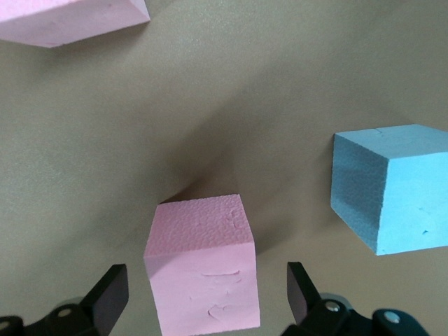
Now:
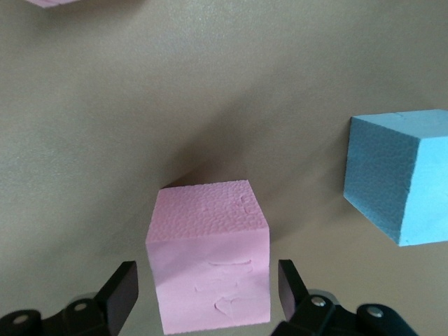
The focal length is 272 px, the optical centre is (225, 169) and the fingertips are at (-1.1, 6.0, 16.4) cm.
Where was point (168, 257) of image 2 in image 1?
[164, 270]
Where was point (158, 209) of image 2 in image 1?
[156, 224]
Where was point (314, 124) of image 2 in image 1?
[300, 141]
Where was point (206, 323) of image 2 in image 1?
[201, 328]
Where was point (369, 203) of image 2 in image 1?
[352, 214]
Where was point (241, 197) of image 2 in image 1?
[231, 212]
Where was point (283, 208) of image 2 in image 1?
[273, 219]
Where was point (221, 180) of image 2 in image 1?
[215, 195]
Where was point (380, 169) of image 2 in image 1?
[359, 183]
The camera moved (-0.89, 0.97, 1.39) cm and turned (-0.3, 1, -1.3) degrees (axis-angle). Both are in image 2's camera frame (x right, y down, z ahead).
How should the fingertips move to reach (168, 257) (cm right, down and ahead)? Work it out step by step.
In image 1: (164, 270)
Lens distortion: small
Corrected for the turn = (164, 270) rotated by (0.3, -1, 1.3) degrees = (157, 267)
Parallax in x = 157 − 168 = -11 px
Pixels from centre = 157 − 225 = -68 px
Depth = (focal length × move right − pixels from centre × move ahead) ÷ parallax = (272 × (-0.89) − (-68) × 1.39) ÷ (-11) = (-242.08 − (-94.52)) ÷ (-11) = -147.56 ÷ (-11) = 13.4 cm
Right of the camera = (x − centre x) × depth ÷ focal length = (168 − 225) × 13.4 ÷ 272 = -2.8 cm
Down from the camera = (y − centre y) × depth ÷ focal length = (257 − 169) × 13.4 ÷ 272 = 4.3 cm
From the fingertips = (right, down, depth) − fingertips = (-2.8, 4.3, 13.4) − (-1.1, 6.0, 16.4) = (-1.7, -1.7, -3.0) cm
Is that point where the fingertips would close? no
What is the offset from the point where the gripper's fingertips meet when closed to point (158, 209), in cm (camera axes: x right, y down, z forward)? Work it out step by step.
In image 1: (156, 224)
Lens distortion: small
Corrected for the turn = (156, 224) rotated by (0.3, -1, 1.3) degrees = (150, 221)
Parallax in y = 221 − 209 = 12 px
Pixels from centre = 221 − 169 = 52 px
Depth = (focal length × move down − pixels from centre × move ahead) ÷ parallax = (272 × 0.97 − 52 × 1.39) ÷ 12 = (263.84 − 72.28) ÷ 12 = 191.56 ÷ 12 = 16.0 cm
Right of the camera = (x − centre x) × depth ÷ focal length = (158 − 225) × 16.0 ÷ 272 = -3.9 cm
Down from the camera = (y − centre y) × depth ÷ focal length = (209 − 169) × 16.0 ÷ 272 = 2.4 cm
From the fingertips = (right, down, depth) − fingertips = (-3.9, 2.4, 16.0) − (-1.1, 6.0, 16.4) = (-2.8, -3.6, -0.4) cm
Is that point where the fingertips would close? no
